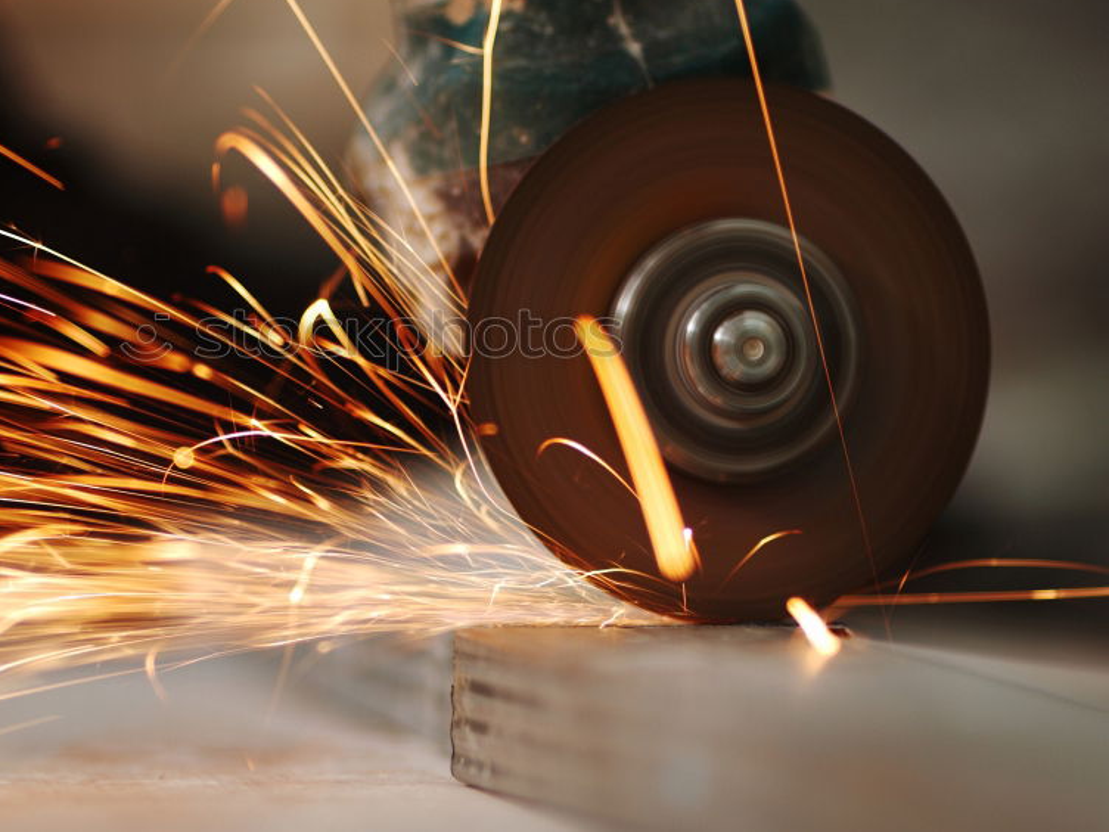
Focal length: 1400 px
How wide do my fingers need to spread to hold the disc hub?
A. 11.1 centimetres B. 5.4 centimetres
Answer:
B
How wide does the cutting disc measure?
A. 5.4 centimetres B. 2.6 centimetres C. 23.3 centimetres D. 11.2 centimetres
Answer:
D
